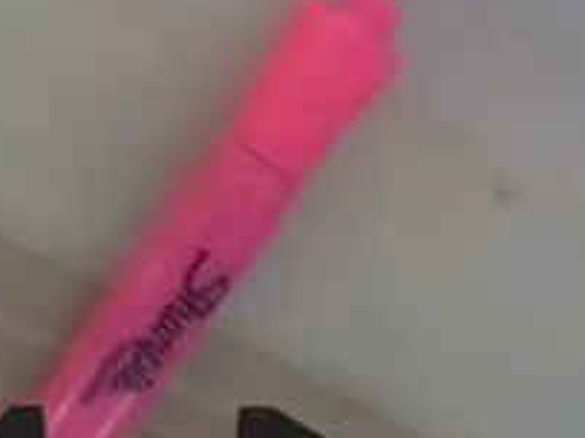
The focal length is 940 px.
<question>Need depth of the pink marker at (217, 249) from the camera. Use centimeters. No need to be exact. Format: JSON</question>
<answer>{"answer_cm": 15}</answer>
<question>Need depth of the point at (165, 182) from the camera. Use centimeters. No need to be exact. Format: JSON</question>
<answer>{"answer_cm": 16}</answer>
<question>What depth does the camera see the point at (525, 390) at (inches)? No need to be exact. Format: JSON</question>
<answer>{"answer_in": 7}</answer>
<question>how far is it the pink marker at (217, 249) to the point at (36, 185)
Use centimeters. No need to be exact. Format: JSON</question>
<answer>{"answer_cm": 3}</answer>
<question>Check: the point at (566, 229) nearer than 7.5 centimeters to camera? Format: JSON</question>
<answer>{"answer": false}</answer>
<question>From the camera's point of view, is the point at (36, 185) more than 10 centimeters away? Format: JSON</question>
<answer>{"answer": true}</answer>
